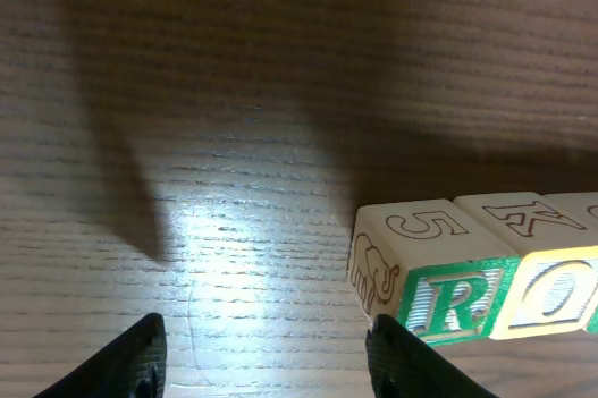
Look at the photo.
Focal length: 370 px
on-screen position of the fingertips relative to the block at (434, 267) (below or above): below
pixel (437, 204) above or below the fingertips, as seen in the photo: above
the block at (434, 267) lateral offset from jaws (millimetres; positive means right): 39
